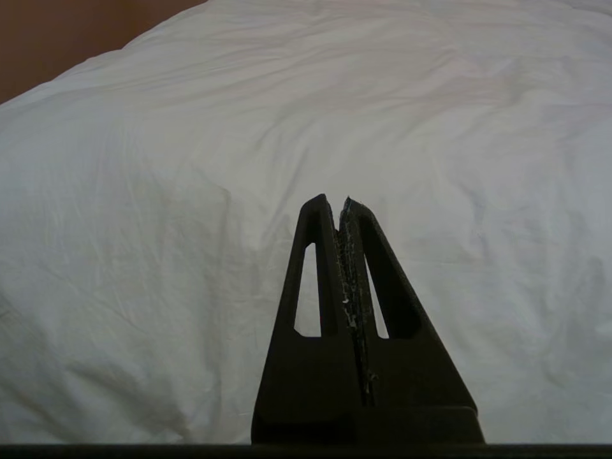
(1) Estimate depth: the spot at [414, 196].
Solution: 39.4cm
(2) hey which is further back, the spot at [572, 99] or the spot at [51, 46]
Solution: the spot at [51, 46]
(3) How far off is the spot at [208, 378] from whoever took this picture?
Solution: 40.7cm
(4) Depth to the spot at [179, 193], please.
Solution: 40.5cm
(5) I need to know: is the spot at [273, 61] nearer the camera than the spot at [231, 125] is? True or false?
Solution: false
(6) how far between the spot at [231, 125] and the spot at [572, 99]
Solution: 44.1cm
